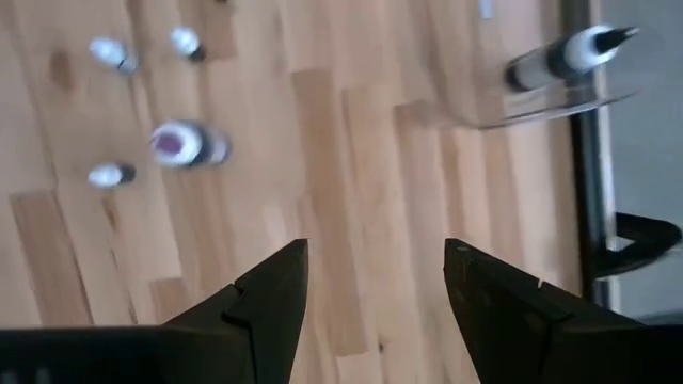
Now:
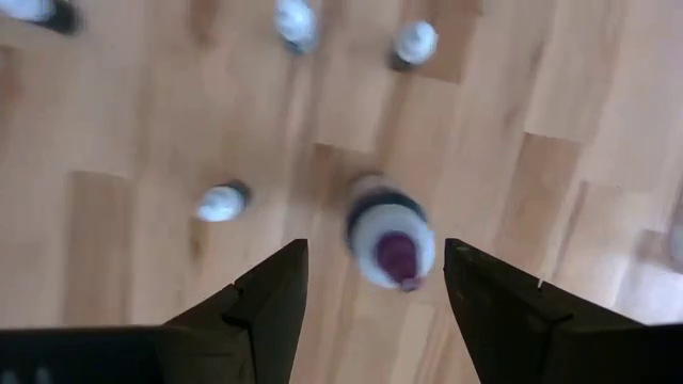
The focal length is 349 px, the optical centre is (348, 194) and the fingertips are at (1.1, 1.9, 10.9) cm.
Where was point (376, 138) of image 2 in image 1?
[200, 108]
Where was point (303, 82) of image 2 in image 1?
[140, 88]
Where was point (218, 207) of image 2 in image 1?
[110, 176]
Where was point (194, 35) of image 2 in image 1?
[60, 84]
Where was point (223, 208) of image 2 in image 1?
[113, 175]
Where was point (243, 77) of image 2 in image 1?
[101, 98]
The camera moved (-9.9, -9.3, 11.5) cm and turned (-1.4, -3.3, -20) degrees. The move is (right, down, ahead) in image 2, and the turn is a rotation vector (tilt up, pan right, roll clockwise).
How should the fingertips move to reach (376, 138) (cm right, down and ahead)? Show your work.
Match in image 1: (200, 108)
Lens distortion: small
Without the rotation = (200, 108) rotated by (1.4, 3.3, 20) degrees = (261, 59)
Parallax in x = 261 − 376 = -115 px
Pixels from centre = 261 − 348 = -87 px
Depth = (focal length × move right − pixels from centre × move ahead) ÷ parallax = (349 × (-9.9) − (-87) × 11.5) ÷ (-115) = (-3455.1 − (-1000.5)) ÷ (-115) = -2454.6 ÷ (-115) = 21.3 cm
Right of the camera = (x − centre x) × depth ÷ focal length = (376 − 348) × 21.3 ÷ 349 = 1.7 cm
Down from the camera = (y − centre y) × depth ÷ focal length = (138 − 194) × 21.3 ÷ 349 = -3.4 cm
From the fingertips = (right, down, depth) − fingertips = (1.7, -3.4, 21.3) − (1.1, 1.9, 10.9) = (0.6, -5.3, 10.4) cm
Would the fingertips close on that exact spot? no
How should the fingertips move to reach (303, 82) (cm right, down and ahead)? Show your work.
Match in image 1: (140, 88)
Lens distortion: small
Without the rotation = (140, 88) rotated by (1.4, 3.3, 20) degrees = (213, 22)
Parallax in x = 213 − 303 = -90 px
Pixels from centre = 213 − 348 = -135 px
Depth = (focal length × move right − pixels from centre × move ahead) ÷ parallax = (349 × (-9.9) − (-135) × 11.5) ÷ (-90) = (-3455.1 − (-1552.5)) ÷ (-90) = -1902.6 ÷ (-90) = 21.1 cm
Right of the camera = (x − centre x) × depth ÷ focal length = (303 − 348) × 21.1 ÷ 349 = -2.7 cm
Down from the camera = (y − centre y) × depth ÷ focal length = (82 − 194) × 21.1 ÷ 349 = -6.8 cm
From the fingertips = (right, down, depth) − fingertips = (-2.7, -6.8, 21.1) − (1.1, 1.9, 10.9) = (-3.8, -8.7, 10.2) cm
Would the fingertips close on that exact spot? no
